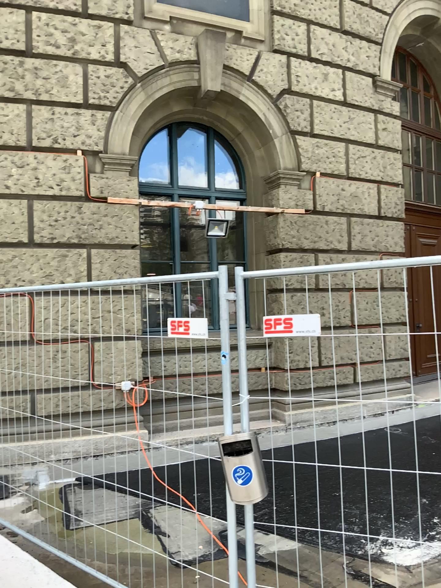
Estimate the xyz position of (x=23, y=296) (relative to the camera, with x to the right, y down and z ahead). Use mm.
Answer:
(-1408, 28, 3475)

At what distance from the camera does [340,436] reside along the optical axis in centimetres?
220

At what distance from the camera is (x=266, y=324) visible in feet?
7.69

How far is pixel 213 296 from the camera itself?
2377mm

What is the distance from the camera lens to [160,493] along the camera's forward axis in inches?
169

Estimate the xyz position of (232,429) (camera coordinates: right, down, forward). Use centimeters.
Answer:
(5, 65, 232)

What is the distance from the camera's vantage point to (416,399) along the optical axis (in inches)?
82.4

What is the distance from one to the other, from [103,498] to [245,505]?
2.41 m

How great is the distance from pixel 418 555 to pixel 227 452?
1.62m

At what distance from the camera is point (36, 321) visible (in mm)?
3439

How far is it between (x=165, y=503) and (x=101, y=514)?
1.80 ft

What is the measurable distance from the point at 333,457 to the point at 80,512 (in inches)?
111

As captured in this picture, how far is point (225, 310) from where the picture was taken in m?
2.34

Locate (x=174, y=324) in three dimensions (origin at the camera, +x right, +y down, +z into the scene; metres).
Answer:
(-0.24, 0.16, 2.55)

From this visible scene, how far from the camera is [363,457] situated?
7.15 feet

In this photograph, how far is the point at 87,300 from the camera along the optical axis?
3229 mm
